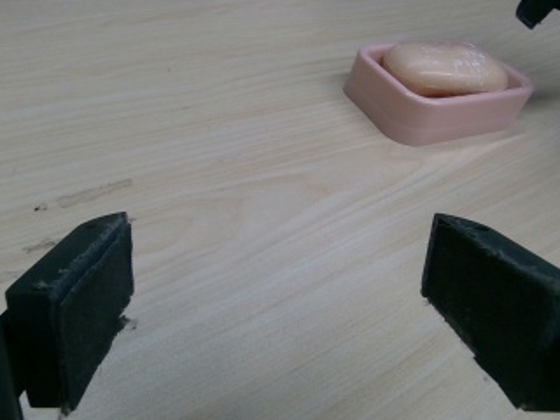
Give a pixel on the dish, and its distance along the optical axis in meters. [434, 119], 0.269 m
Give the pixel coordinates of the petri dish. not visible
